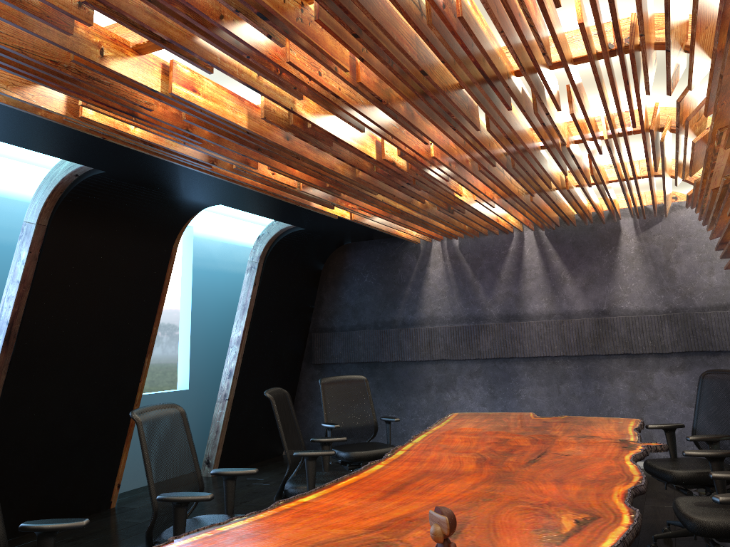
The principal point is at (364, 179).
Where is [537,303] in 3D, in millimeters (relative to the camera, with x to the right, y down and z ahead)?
(2265, 1633, 8227)

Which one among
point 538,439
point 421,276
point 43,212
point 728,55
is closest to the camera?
point 728,55

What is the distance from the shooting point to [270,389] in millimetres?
4788

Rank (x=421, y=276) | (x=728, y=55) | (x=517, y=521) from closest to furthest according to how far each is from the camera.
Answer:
(x=517, y=521)
(x=728, y=55)
(x=421, y=276)

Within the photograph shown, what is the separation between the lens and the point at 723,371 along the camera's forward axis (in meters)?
4.76

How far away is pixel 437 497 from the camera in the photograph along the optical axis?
2.89 meters

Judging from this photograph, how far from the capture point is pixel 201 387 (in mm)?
8647

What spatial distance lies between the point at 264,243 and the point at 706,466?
5.52 meters

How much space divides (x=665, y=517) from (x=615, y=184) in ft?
14.9

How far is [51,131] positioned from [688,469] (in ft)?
16.5

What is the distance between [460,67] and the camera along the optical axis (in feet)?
11.4

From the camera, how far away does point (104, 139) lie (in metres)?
4.53

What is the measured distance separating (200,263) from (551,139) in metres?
6.01

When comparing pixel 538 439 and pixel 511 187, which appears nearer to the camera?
pixel 538 439

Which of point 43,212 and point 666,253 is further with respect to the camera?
point 666,253

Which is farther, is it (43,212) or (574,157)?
(43,212)

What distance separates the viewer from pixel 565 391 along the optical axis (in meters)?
7.84

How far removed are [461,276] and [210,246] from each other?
145 inches

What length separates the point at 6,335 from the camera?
525cm

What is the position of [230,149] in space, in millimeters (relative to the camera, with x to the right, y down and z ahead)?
(-961, -214, 4471)

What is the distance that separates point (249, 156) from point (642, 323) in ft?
18.1

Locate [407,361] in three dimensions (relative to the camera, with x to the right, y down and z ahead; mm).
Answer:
(598, 2562, 8811)

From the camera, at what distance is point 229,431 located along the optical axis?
8087 mm
